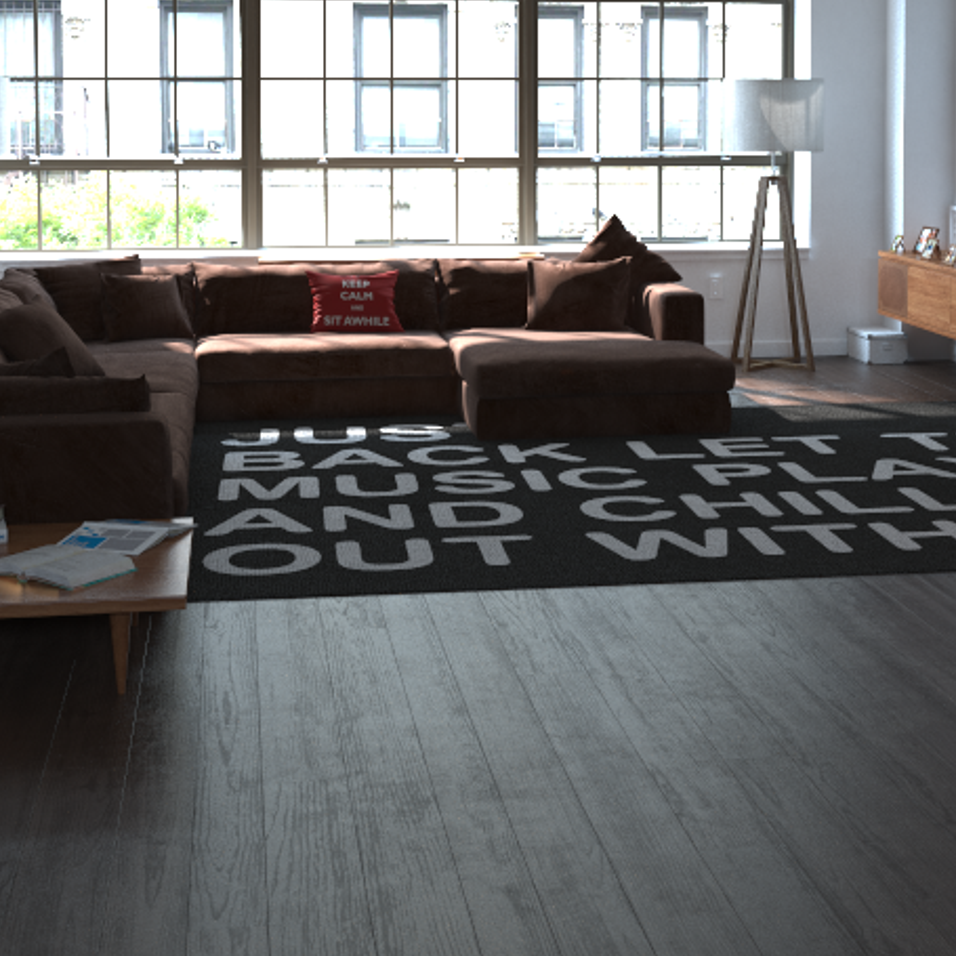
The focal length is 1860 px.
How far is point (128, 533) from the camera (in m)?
5.090
